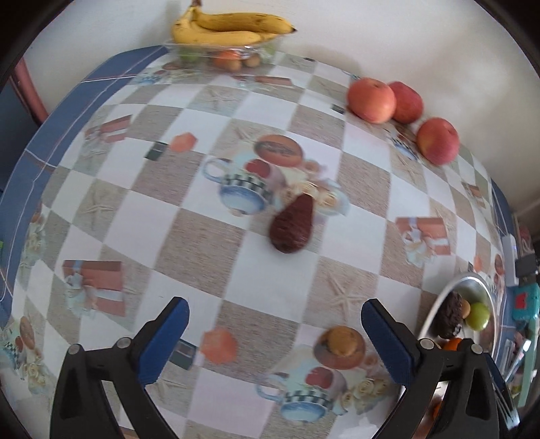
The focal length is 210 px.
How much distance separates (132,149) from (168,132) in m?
0.049

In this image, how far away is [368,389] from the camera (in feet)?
0.477

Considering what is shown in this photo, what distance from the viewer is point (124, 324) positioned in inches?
5.31

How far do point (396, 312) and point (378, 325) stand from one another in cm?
11.7

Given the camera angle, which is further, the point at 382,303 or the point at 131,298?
the point at 382,303

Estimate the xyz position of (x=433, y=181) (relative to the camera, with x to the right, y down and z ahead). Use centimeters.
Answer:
(23.2, -8.2, 22.7)

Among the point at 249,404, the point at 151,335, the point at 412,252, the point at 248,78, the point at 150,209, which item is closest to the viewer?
the point at 151,335

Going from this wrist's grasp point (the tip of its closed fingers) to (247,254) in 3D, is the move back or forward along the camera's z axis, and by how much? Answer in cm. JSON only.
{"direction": "forward", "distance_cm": 4.0}

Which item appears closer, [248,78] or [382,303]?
[382,303]

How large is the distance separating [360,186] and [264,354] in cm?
18.6

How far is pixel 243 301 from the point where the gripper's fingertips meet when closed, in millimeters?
40

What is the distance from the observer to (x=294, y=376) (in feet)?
0.472

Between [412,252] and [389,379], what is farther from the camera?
[412,252]

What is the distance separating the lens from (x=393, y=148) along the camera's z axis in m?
0.231

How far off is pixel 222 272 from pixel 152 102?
25.5 centimetres

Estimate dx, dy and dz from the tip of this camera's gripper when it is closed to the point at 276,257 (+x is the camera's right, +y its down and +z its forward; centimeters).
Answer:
(0.3, -1.8, 4.2)

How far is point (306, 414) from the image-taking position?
13.3 centimetres

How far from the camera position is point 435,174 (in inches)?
9.25

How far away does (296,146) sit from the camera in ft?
0.676

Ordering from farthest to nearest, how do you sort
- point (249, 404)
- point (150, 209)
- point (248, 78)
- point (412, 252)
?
1. point (248, 78)
2. point (412, 252)
3. point (150, 209)
4. point (249, 404)

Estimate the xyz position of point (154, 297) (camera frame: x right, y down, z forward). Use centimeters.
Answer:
(-9.9, 5.0, 14.8)

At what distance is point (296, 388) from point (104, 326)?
0.180 m

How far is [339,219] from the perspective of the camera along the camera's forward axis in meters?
0.191

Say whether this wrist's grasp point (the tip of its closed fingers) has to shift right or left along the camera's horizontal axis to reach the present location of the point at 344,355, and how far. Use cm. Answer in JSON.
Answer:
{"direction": "right", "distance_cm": 5.7}

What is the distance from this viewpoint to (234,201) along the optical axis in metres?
0.182

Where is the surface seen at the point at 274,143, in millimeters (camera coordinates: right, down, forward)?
(1, -100, 204)

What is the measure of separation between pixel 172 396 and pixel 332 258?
0.192 metres
